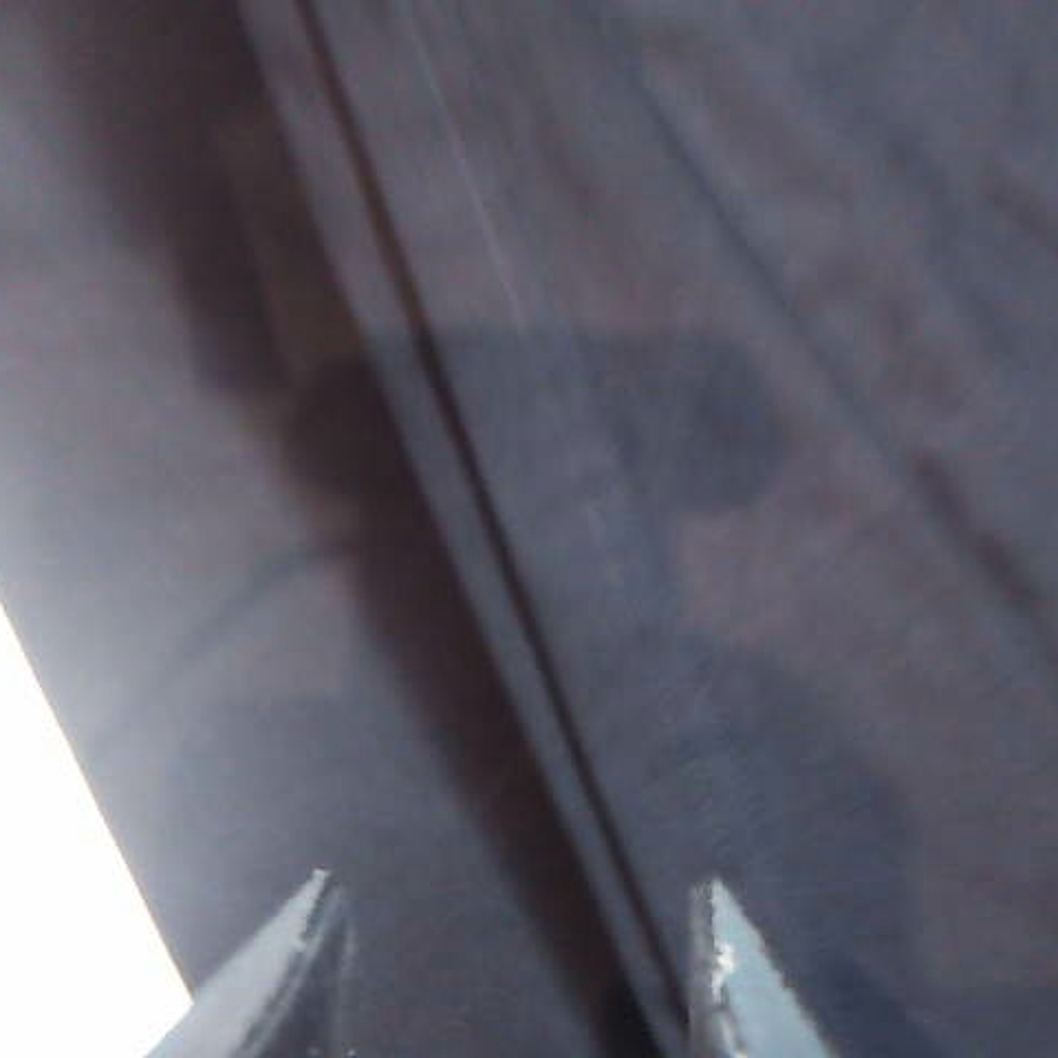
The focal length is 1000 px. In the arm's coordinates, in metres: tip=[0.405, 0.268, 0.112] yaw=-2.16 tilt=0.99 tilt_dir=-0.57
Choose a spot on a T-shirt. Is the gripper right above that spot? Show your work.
T-shirt: at (893, 554)
Spot straight below the gripper: (576, 947)
Error right in the picture ≈ 0.056 m
Error up in the picture ≈ 0.067 m
Picture right, in the arm's axes = (cos(yaw), sin(yaw)) = (cos(-2.16), sin(-2.16)) = (-0.556, -0.831)
Picture up, in the arm's axes = (-sin(yaw), cos(yaw)) = (0.831, -0.556)
Move = error right * picture right + error up * picture up = 0.056 * (-0.556, -0.831) + 0.067 * (0.831, -0.556) = (0.025, -0.084) m
Target = tip + move = (0.405, 0.268) + (0.025, -0.084) = (0.430, 0.184) m
Distance to move = sqrt(0.025^2 + (-0.084)^2) = 0.088 m
Lined up (within 0.02 m)? 0.088 >= 0.02, so no
